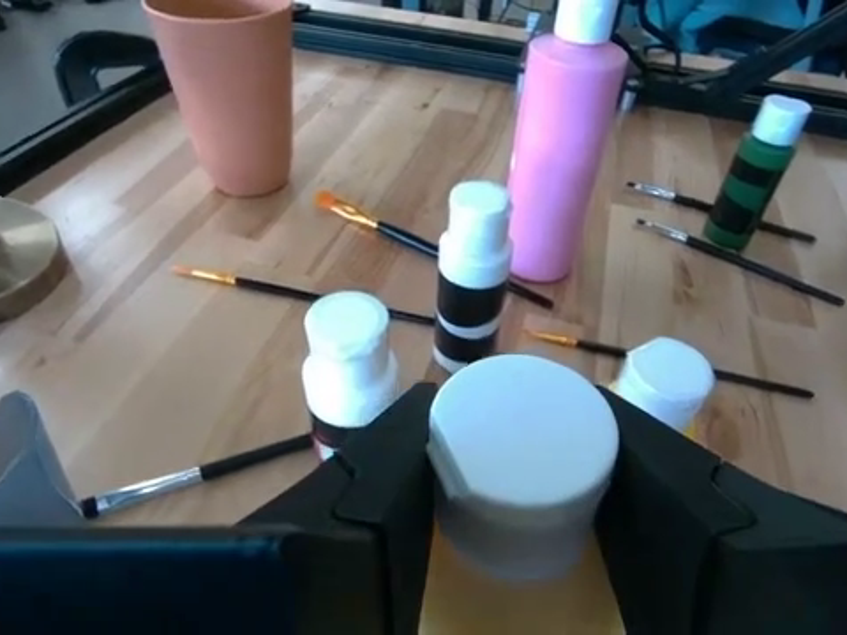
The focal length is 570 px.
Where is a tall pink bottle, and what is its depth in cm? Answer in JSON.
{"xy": [572, 64], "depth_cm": 26.8}
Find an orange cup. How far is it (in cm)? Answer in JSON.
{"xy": [224, 37], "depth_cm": 32.0}
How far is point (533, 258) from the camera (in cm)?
35.0
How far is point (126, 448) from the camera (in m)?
0.26
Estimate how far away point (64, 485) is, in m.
0.19
